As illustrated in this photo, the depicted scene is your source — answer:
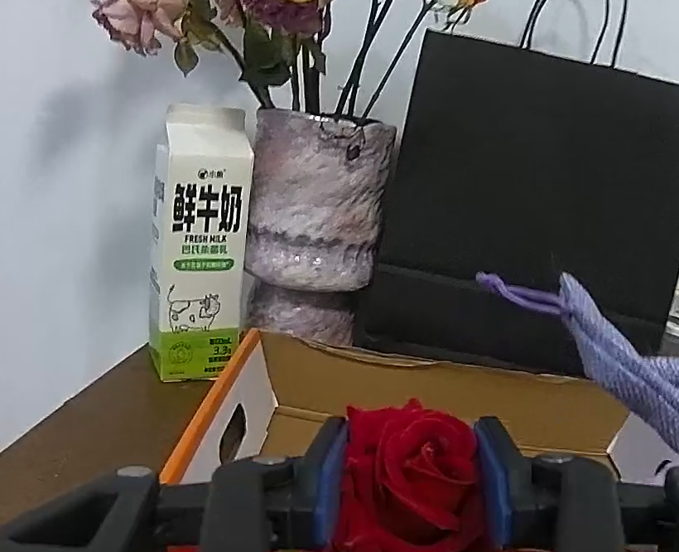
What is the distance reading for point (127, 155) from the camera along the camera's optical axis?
67.2 centimetres

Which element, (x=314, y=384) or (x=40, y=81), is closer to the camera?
(x=314, y=384)

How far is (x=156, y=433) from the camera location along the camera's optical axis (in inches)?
17.41

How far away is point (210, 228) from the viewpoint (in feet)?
1.64

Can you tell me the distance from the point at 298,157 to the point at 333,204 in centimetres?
4.8

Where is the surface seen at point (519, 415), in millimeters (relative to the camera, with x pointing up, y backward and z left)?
(-114, -479, -145)

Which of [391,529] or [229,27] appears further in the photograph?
[229,27]

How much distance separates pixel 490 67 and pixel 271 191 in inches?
8.14

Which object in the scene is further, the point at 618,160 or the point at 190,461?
the point at 618,160

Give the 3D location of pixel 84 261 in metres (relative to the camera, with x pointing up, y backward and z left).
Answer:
(0.018, -0.717, 0.315)

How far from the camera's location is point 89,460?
0.39 m

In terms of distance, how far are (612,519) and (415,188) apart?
0.44 meters

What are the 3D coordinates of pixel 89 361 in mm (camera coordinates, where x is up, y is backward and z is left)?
(-109, -750, 326)

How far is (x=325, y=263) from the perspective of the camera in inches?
20.40

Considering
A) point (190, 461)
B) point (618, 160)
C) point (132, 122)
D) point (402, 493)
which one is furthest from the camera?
point (132, 122)

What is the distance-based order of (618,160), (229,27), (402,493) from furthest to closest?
(229,27) > (618,160) > (402,493)

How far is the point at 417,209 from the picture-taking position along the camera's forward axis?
504mm

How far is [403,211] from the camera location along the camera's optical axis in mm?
506

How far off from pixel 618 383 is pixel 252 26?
17.22 inches

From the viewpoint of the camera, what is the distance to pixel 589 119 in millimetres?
453

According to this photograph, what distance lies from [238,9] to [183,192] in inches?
6.41

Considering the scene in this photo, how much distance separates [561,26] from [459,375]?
1.146 feet

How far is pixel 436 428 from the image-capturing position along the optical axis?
140mm
